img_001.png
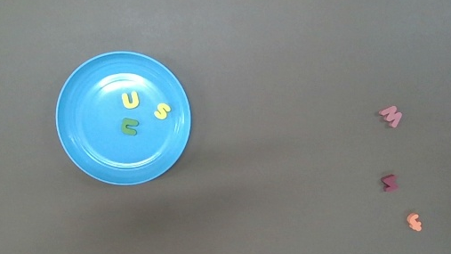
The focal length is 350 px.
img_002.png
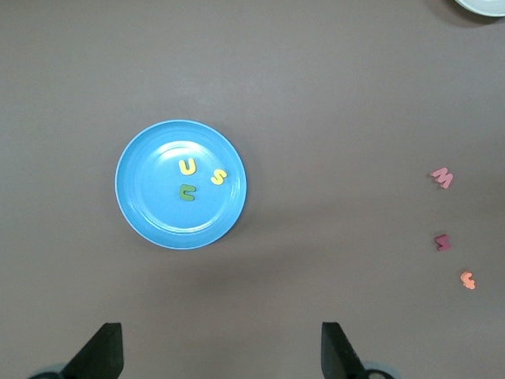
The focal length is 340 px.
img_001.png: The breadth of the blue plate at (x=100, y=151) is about 7.9 inches.
